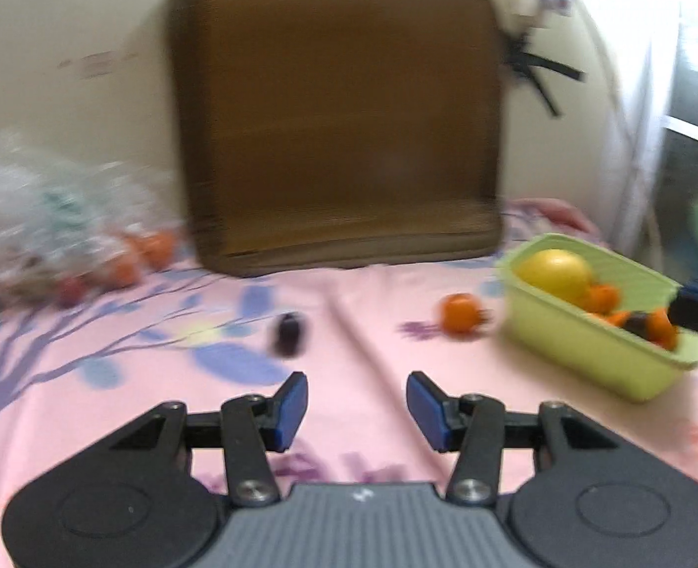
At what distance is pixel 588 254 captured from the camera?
0.32 m

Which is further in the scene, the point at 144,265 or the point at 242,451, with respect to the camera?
the point at 144,265

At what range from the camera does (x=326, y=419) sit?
0.19m

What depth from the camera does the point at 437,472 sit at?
0.16 metres

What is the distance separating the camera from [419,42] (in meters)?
0.33

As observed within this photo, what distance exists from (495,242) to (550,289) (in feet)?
0.65

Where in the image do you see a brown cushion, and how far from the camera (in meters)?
[339,136], 0.360 meters

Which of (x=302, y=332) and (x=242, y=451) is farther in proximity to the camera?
(x=302, y=332)

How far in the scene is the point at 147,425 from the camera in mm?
78

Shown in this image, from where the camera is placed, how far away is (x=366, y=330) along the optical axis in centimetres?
25.2

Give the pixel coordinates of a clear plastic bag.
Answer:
(41, 221)

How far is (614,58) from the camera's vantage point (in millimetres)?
415

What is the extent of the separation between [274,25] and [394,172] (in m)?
0.20

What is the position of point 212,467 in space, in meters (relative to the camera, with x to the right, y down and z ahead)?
(-0.066, 0.087, 0.152)

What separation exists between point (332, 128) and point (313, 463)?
0.31 m

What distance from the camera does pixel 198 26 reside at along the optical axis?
26.5 centimetres

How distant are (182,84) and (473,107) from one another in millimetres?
320

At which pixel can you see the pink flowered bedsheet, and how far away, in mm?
[106, 399], 176 mm

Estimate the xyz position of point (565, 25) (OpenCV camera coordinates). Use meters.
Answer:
(0.310, -0.383, 0.369)

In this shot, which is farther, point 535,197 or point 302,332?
point 535,197
